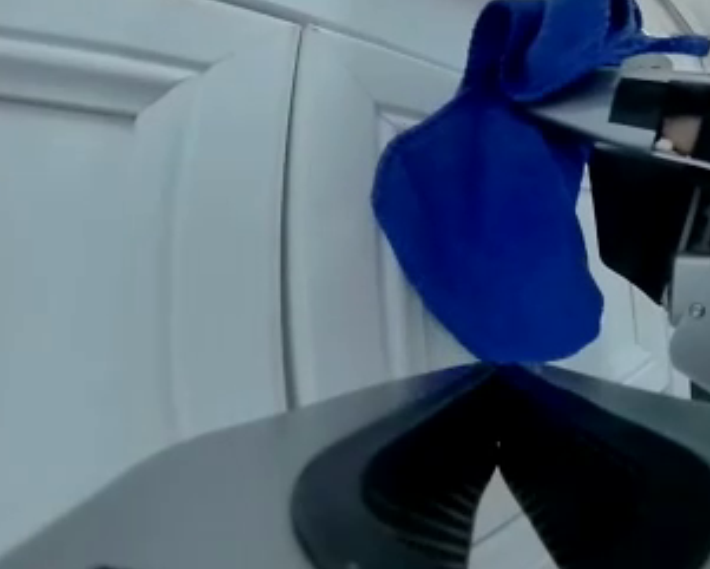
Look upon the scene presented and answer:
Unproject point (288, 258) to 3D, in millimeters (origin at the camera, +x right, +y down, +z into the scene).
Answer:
(-22, -8, 125)

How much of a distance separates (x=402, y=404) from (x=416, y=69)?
13.9cm

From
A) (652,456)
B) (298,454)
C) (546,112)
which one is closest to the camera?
(652,456)

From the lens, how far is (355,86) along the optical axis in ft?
0.437

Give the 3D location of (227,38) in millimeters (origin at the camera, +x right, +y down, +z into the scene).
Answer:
(-53, -84, 117)

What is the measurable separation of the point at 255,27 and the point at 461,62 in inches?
4.12

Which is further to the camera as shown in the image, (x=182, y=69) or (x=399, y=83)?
(x=399, y=83)

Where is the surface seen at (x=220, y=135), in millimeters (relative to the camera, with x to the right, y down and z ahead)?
(-47, -46, 118)

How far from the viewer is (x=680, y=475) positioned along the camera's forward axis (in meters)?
0.042

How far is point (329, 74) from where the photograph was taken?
12.9 cm

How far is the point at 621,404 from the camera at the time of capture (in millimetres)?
67

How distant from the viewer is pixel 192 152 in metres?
0.115

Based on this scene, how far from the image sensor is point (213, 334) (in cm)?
11.6

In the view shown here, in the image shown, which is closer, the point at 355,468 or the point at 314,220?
the point at 355,468

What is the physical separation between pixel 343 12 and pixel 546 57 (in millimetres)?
93

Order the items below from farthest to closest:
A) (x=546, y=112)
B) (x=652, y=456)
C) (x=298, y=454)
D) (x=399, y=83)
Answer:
1. (x=399, y=83)
2. (x=546, y=112)
3. (x=298, y=454)
4. (x=652, y=456)

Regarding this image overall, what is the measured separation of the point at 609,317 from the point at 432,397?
0.184 m

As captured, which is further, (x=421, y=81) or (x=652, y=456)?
(x=421, y=81)

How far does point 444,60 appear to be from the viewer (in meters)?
0.155

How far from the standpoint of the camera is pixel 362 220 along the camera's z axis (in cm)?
13.4

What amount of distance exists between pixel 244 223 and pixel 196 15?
0.078 m

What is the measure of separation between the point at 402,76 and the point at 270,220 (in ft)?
0.279

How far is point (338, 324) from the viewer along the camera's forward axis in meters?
0.130
